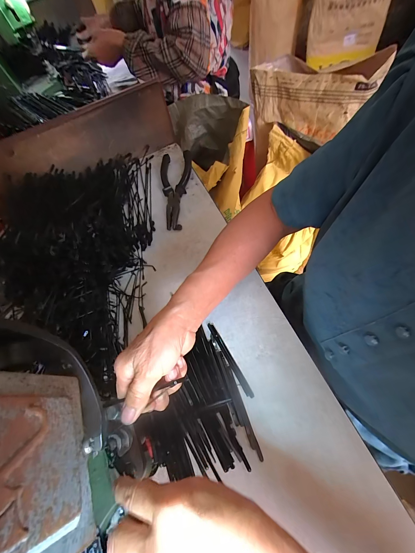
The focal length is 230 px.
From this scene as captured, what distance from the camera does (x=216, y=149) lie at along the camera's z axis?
2.347ft

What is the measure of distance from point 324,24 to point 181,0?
1.084 m

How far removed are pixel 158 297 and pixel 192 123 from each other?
0.552 metres

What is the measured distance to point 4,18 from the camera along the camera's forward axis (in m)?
0.547

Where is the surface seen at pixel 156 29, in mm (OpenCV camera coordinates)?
(-136, -658, 618)

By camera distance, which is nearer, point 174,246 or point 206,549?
point 206,549

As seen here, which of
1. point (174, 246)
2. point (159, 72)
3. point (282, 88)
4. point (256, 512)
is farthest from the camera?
point (282, 88)

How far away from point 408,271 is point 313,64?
5.293 feet

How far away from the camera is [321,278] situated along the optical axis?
0.246 meters

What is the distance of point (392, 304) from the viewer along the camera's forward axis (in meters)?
0.188

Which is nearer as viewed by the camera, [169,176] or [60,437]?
[60,437]

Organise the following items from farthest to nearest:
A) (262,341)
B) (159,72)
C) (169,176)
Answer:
(159,72), (169,176), (262,341)

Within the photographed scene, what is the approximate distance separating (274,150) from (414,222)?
81.5cm

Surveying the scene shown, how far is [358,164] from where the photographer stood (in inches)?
7.92

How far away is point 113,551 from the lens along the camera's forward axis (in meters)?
0.155

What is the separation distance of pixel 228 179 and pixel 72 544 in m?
0.646

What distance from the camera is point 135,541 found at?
0.151 m

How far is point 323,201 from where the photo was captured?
9.82 inches

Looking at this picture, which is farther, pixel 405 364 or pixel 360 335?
pixel 360 335

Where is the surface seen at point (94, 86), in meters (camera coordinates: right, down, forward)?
(-0.316, -0.533, 0.651)

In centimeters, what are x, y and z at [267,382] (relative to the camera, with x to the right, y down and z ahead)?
(7.2, 12.7, 27.7)

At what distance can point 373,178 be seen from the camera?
188mm

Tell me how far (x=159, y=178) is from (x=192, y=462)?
0.462 metres
